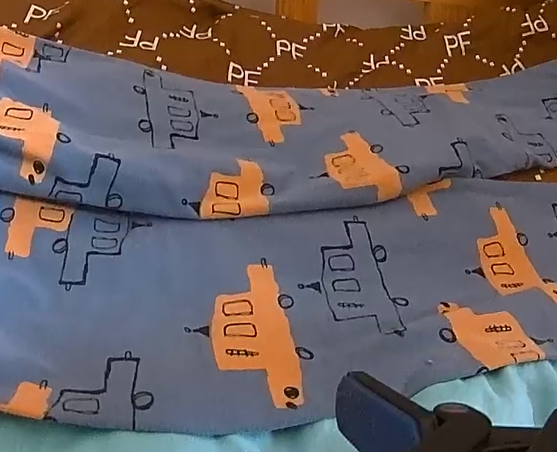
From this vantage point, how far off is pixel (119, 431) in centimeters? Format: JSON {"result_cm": 21}
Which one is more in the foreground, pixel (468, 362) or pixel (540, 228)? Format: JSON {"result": "pixel (468, 362)"}
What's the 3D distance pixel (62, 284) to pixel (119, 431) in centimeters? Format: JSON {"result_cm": 10}
